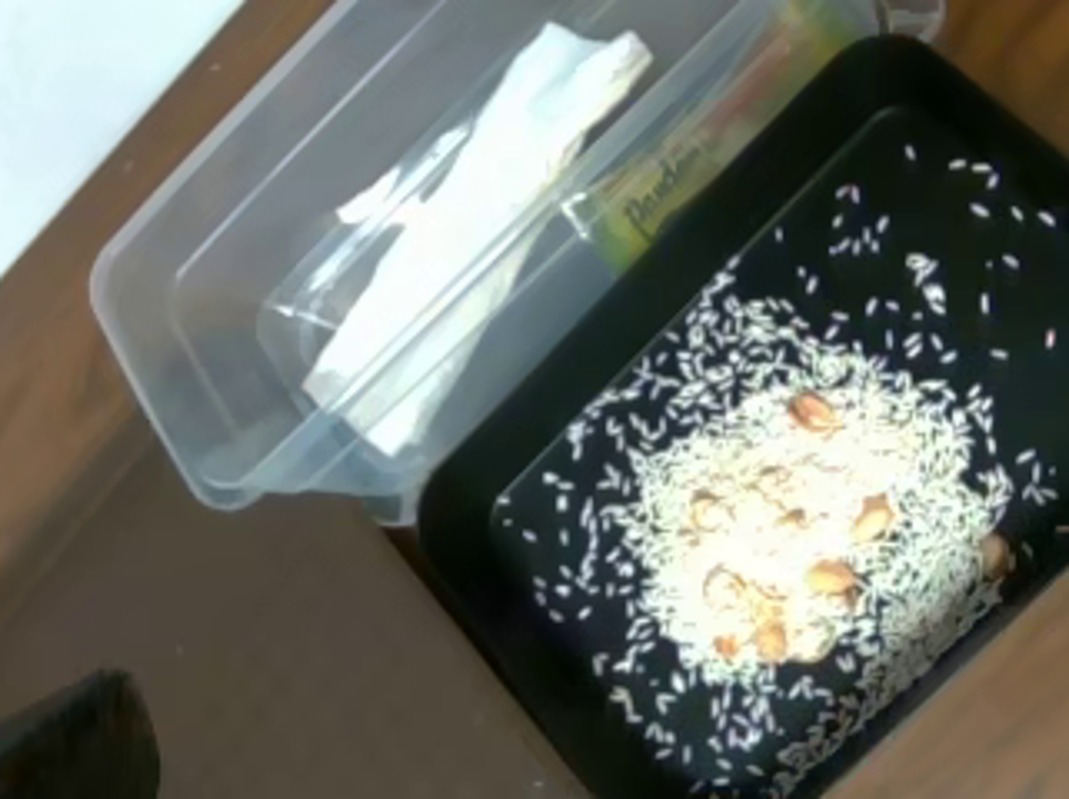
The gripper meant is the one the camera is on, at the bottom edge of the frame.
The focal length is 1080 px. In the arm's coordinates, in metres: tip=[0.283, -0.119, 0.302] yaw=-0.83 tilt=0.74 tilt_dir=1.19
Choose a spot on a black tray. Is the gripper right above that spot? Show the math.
Black tray: pixel (894, 118)
Spot straight below the gripper: (1002, 667)
Gap right in the image ≈ -0.029 m
Gap up in the image ≈ 0.210 m
Image right, in the arm's axes = (cos(yaw), sin(yaw)) = (cos(-0.83), sin(-0.83)) = (0.675, -0.738)
Image up, in the arm's axes = (-sin(yaw), cos(yaw)) = (0.738, 0.675)
Move = gap right × image right + gap up × image up = -0.029 × (0.675, -0.738) + 0.210 × (0.738, 0.675) = (0.135, 0.163) m
Goal = tip + move = (0.283, -0.119) + (0.135, 0.163) = (0.418, 0.044) m
Distance to move = √(0.135² + 0.163²) = 0.212 m
Lined up (within 0.02 m)? 0.212 ≥ 0.02, so no
